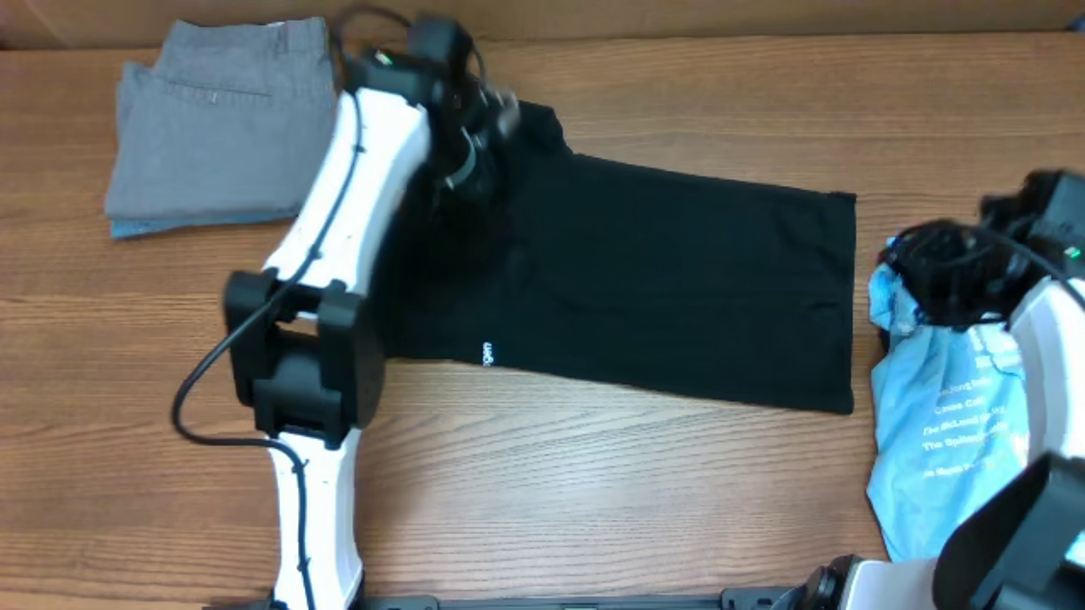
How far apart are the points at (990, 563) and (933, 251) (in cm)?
37.6
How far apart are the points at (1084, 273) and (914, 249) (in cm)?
18.4
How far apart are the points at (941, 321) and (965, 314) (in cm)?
2.5
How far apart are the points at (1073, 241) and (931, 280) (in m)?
0.131
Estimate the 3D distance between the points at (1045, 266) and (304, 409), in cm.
54.2
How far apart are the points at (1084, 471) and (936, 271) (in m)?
0.338
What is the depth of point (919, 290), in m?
0.746
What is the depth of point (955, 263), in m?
0.711
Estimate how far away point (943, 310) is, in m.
0.749
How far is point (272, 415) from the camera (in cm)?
56.6
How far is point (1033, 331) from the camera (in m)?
0.549
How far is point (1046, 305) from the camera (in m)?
0.543
